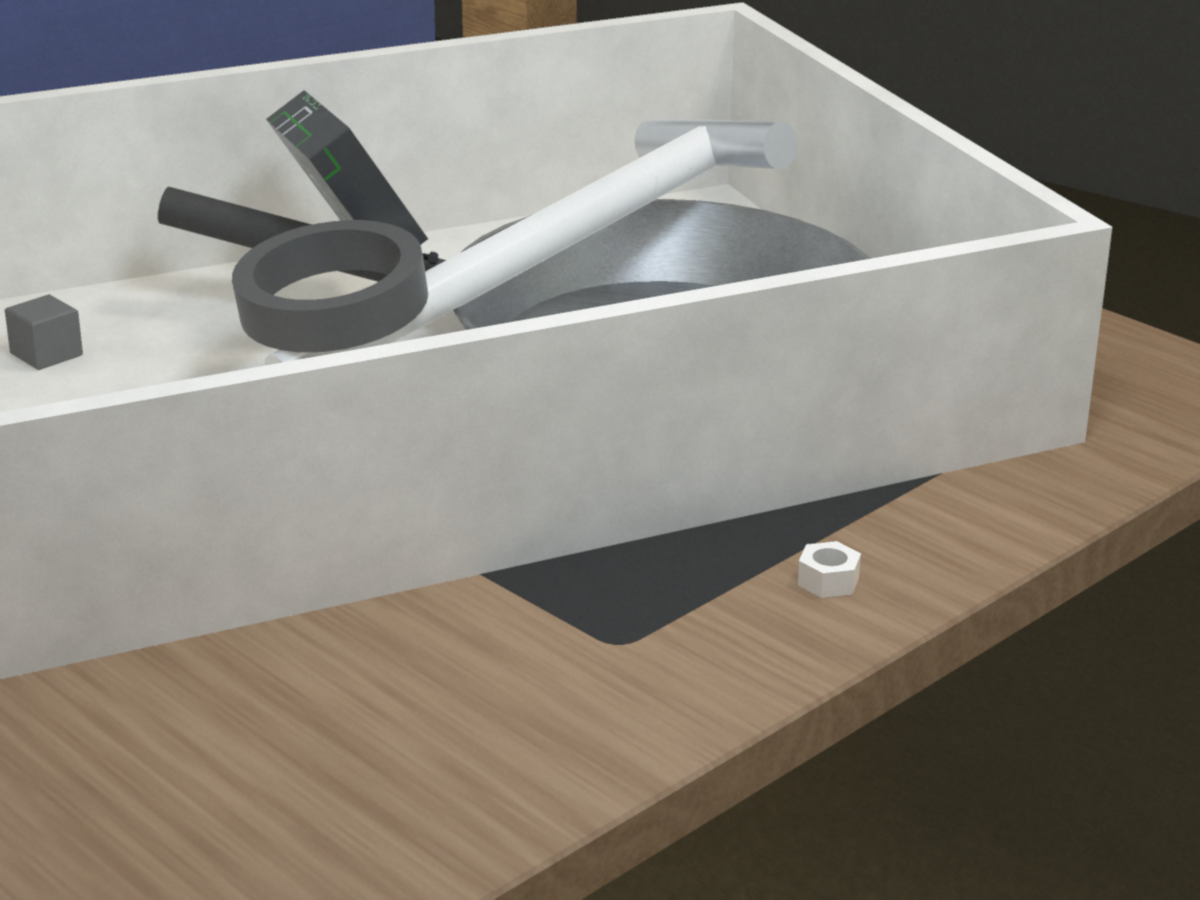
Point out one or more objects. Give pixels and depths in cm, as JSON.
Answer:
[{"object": "hammer", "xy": [595, 208], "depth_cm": 123.1}, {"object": "nut", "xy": [829, 569], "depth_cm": 102.2}]

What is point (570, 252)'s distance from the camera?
1.31 m

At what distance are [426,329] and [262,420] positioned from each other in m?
0.32

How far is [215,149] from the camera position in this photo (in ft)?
4.31

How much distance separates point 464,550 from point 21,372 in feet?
1.06

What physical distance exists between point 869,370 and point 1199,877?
1.20 m

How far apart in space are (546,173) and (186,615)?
1.679ft

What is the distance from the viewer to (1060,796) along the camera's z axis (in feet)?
7.27

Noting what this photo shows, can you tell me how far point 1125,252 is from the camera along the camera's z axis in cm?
341.5

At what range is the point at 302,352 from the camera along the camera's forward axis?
112.6 centimetres

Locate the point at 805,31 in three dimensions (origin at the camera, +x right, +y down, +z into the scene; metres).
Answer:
(0.350, -0.713, 3.826)

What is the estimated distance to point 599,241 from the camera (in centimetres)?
131.6

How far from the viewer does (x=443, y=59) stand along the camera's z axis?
4.420 feet

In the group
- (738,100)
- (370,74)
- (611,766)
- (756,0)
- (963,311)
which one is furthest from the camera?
(756,0)

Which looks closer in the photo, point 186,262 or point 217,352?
point 217,352

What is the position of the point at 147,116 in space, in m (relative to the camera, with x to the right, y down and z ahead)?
(-0.260, -0.191, 1.288)

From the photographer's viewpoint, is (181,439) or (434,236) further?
(434,236)

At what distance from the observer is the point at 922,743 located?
229.2cm
